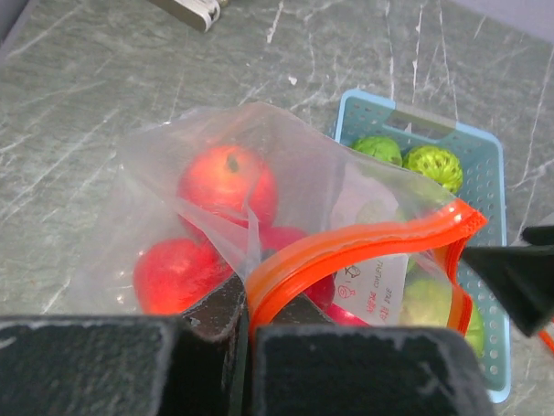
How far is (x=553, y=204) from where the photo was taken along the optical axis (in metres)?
0.530

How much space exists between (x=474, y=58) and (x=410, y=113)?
28.8 centimetres

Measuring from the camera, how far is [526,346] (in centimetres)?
44.6

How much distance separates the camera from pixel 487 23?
0.618 metres

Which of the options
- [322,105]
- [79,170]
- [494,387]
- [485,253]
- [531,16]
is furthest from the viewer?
[531,16]

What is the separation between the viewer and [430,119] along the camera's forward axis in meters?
0.407

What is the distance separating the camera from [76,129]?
0.396 metres

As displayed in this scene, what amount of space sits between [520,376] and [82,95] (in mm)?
622

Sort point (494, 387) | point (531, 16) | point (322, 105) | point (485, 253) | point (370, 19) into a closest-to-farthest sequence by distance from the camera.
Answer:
point (485, 253), point (494, 387), point (322, 105), point (370, 19), point (531, 16)

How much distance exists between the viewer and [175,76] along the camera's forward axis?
17.49 inches

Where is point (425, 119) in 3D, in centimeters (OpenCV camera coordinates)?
(16.9, -10.1, 40.5)

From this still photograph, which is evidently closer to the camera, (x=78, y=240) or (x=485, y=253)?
(x=485, y=253)

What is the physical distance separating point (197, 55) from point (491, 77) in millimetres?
469

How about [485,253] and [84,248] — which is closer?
[485,253]

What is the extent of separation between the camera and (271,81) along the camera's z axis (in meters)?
0.475

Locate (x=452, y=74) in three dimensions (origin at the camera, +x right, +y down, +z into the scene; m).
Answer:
(0.276, -0.210, 0.561)

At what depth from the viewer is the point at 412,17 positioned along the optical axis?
1.894 feet

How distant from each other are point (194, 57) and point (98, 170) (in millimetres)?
189

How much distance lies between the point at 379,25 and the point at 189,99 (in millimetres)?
327

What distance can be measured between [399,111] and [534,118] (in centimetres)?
33.4

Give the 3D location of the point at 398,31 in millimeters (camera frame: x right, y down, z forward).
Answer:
(190, -277, 560)

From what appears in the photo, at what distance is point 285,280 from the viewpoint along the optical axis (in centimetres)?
10.8

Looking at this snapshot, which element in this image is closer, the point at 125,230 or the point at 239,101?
the point at 125,230
